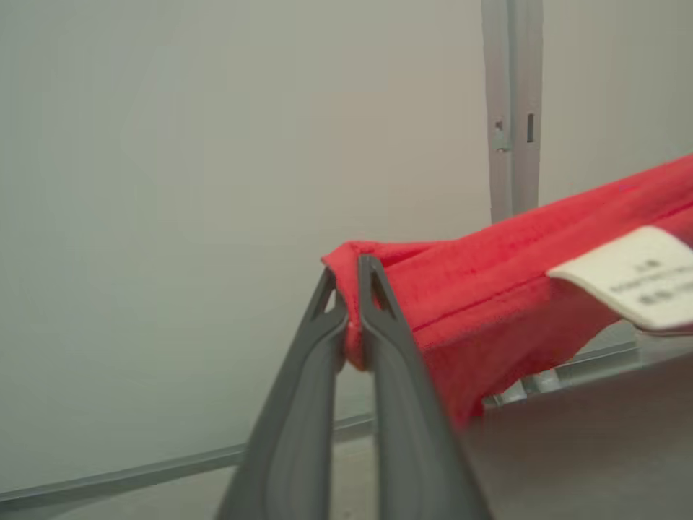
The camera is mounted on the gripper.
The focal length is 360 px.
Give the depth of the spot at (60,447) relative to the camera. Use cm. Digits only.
56.0

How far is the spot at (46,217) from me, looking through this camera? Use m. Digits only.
0.411

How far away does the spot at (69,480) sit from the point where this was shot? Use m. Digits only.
0.596

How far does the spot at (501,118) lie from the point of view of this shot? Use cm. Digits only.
40.2

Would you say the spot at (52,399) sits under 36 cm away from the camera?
no

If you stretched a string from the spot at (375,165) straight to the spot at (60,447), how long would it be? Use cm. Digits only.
67.3

